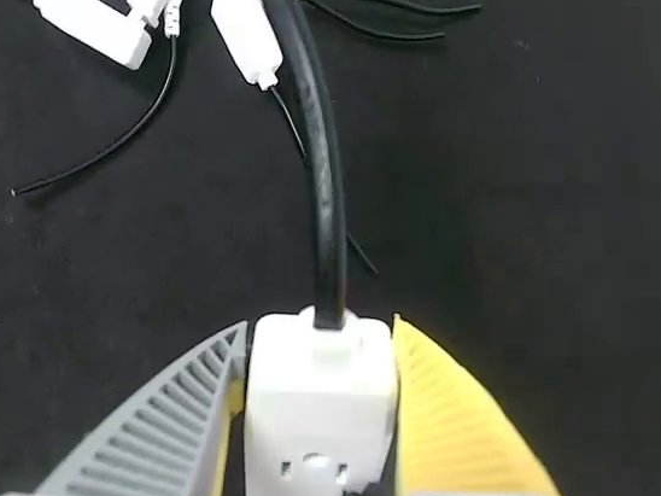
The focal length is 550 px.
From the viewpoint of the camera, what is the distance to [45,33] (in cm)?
29.6

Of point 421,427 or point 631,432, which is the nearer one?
point 421,427

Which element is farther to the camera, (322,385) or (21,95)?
(21,95)

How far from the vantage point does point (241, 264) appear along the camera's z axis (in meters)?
0.32

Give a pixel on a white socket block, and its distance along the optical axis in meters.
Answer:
[320,422], 0.116 meters

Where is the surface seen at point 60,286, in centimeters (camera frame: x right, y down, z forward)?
(-14.3, 2.1, 28.6)

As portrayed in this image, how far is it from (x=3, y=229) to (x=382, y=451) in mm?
249

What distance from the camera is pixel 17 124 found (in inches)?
11.26

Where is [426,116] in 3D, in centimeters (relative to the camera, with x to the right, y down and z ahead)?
(6.5, -8.9, 37.9)

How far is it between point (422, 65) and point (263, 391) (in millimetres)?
322

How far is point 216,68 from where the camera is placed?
1.079ft

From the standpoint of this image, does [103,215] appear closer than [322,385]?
No

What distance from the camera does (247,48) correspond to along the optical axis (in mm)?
320

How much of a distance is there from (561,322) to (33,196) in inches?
13.86

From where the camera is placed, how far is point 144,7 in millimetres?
299

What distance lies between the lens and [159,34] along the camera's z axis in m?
0.32

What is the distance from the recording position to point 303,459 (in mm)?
119

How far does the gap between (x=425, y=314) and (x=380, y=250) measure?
0.169ft

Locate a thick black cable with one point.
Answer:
(320, 152)
